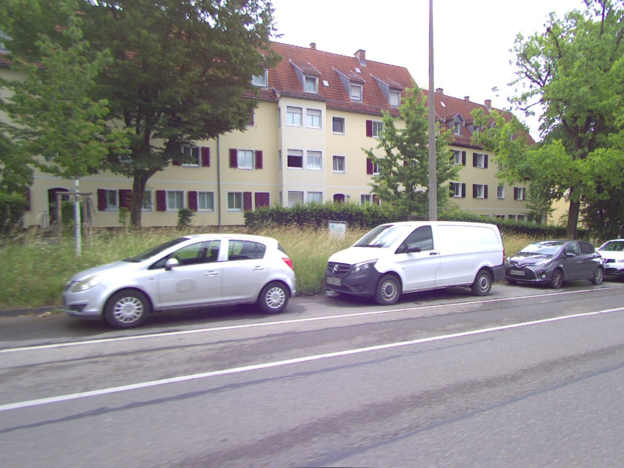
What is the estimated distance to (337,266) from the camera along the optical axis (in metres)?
8.76

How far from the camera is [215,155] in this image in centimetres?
2650

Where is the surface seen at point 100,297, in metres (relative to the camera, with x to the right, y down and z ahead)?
(-3.16, 0.91, 5.95)

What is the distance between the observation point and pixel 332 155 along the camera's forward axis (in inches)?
1303

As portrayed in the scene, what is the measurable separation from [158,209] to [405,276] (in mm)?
20593

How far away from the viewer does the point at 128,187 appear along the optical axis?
24.5m

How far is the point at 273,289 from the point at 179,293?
1713 mm

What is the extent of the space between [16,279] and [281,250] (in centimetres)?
499

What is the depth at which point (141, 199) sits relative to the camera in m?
21.2

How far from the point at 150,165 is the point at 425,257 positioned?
12.7m

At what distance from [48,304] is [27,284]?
60cm

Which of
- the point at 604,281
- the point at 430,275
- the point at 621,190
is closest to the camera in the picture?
the point at 430,275

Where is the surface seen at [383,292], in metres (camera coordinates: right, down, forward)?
(1.59, 1.24, 8.35)

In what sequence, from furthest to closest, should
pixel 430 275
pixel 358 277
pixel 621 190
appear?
pixel 621 190 > pixel 430 275 > pixel 358 277

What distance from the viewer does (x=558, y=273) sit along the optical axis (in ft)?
39.0

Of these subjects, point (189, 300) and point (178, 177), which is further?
point (178, 177)

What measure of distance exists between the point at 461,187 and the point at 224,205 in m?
22.2

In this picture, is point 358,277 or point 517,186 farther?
point 517,186

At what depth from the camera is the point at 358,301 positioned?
27.6 ft

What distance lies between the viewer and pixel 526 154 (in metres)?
20.5

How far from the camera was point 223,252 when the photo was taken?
7073 mm

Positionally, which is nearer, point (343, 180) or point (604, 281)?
point (604, 281)

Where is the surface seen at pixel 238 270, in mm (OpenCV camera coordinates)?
(-1316, 634, 7043)
